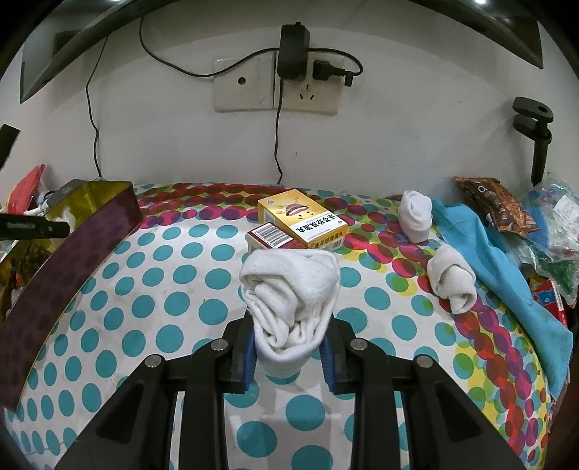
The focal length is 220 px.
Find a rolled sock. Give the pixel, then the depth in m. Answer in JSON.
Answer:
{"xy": [290, 297], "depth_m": 0.088}

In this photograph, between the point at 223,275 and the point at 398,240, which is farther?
the point at 398,240

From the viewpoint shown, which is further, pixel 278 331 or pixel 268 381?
pixel 268 381

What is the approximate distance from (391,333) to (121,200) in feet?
1.02

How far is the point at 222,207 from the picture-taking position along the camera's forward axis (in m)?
0.28

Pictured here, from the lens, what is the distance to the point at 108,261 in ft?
0.64

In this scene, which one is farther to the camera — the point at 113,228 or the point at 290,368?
the point at 113,228

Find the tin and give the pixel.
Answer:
(78, 246)

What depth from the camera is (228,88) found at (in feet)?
0.79

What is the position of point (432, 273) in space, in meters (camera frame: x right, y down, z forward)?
(0.138, 0.027, 0.181)

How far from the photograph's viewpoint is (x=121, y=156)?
31.5 centimetres

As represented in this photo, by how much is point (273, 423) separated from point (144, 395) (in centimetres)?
9.1

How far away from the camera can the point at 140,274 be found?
0.19 metres

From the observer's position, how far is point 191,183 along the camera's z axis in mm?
337

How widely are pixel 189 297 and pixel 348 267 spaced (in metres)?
0.15

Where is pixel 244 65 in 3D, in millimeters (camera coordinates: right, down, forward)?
(-59, -236, 217)

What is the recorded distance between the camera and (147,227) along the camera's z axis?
24.4 centimetres

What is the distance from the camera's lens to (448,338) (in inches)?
5.59

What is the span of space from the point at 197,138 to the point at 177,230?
15.5 centimetres
